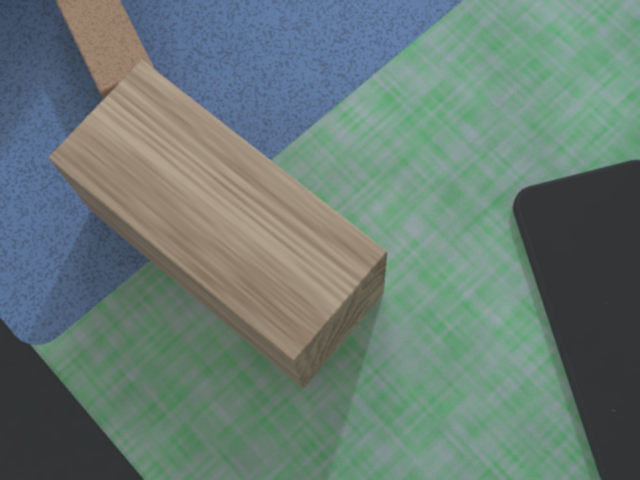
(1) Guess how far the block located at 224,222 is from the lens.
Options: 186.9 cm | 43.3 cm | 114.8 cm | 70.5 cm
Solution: 43.3 cm
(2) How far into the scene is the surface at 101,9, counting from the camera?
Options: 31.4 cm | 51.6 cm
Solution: 51.6 cm
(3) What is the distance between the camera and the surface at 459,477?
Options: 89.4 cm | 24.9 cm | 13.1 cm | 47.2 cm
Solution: 47.2 cm
